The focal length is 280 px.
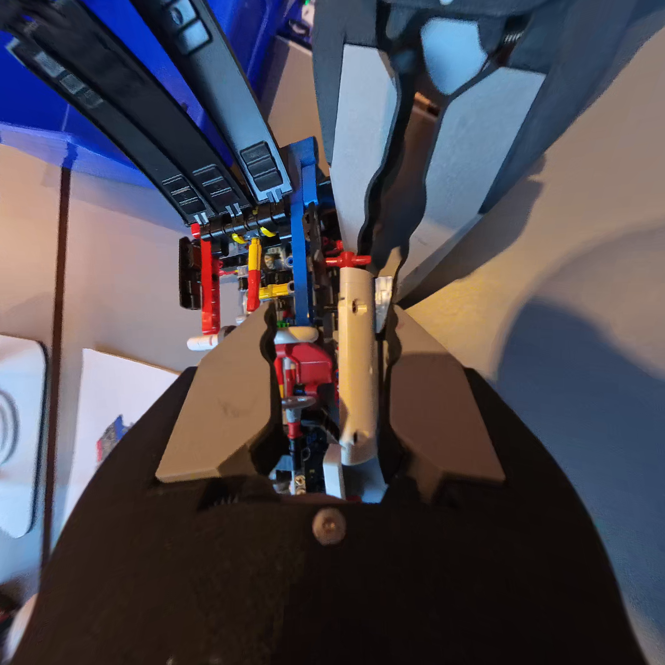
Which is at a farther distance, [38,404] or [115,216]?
[38,404]

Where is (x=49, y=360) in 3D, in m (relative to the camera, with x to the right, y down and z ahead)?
(-0.318, 0.031, 0.314)

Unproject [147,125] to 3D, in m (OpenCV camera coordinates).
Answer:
(-0.078, -0.087, 0.117)

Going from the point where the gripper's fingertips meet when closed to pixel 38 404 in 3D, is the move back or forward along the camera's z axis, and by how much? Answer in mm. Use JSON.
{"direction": "forward", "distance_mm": 161}

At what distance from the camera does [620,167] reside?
0.141 metres

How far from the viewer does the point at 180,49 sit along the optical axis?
10.5 centimetres

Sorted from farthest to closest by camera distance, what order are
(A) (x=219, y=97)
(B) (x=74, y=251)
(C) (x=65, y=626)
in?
1. (B) (x=74, y=251)
2. (A) (x=219, y=97)
3. (C) (x=65, y=626)

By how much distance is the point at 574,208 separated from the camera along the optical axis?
14.7 cm

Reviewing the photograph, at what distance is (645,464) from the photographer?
0.432 ft

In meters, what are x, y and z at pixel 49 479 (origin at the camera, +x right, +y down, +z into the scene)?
(-0.308, 0.160, 0.304)

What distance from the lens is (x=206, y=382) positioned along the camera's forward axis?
0.281 feet

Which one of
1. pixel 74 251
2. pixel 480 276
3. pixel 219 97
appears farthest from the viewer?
pixel 74 251

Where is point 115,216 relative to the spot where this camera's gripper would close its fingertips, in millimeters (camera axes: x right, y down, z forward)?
(-220, -102, 131)

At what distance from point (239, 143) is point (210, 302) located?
86 mm

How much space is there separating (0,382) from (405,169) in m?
0.511

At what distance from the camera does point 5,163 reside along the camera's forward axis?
368 mm

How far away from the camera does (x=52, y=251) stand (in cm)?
32.1

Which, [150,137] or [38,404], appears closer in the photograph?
[150,137]

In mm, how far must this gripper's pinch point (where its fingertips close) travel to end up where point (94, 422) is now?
287

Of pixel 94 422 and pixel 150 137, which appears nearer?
pixel 150 137

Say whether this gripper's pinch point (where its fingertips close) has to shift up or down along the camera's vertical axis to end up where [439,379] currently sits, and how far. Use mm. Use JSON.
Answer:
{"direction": "down", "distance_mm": 30}

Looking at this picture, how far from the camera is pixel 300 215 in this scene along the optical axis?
0.494 feet

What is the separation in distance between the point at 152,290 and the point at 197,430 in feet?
0.784

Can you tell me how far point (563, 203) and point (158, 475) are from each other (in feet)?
0.689

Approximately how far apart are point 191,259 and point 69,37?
9.3 centimetres

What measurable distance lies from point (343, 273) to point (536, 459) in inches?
4.18

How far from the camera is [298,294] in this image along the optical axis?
148 millimetres
